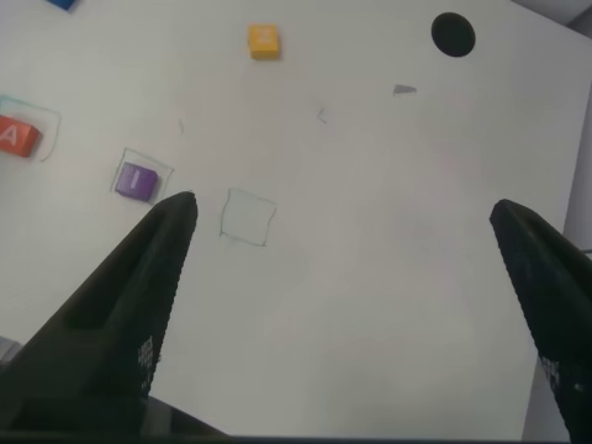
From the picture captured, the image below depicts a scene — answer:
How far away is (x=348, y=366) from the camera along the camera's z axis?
1.338ft

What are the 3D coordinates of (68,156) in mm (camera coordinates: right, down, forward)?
(-220, -64, 396)

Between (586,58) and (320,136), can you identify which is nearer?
(320,136)

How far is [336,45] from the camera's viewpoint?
45.6cm

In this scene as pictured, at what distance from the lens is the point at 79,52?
41.1cm

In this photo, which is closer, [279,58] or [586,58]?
[279,58]

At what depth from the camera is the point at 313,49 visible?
0.45 metres

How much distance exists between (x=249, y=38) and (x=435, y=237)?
29.5cm

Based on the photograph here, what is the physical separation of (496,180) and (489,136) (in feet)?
0.18

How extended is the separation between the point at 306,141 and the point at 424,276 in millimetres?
197

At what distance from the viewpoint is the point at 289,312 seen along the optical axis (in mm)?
407

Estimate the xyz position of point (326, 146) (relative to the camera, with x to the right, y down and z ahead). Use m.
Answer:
(0.033, -0.083, 0.438)

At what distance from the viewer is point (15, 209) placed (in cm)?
38.2

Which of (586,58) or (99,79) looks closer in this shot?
(99,79)

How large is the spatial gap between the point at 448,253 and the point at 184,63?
1.153 feet

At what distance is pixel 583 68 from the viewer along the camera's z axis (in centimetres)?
50.5

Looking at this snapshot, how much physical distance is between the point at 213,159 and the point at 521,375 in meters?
0.41

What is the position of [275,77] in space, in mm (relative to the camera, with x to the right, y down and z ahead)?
(-22, -158, 440)

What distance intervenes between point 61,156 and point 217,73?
0.576ft

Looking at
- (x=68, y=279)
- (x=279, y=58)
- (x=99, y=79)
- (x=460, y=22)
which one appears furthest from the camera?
(x=460, y=22)

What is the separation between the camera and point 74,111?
40.2 centimetres

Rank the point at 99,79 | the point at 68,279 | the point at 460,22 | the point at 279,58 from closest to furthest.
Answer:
1. the point at 68,279
2. the point at 99,79
3. the point at 279,58
4. the point at 460,22

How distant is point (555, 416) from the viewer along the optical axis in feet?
1.36
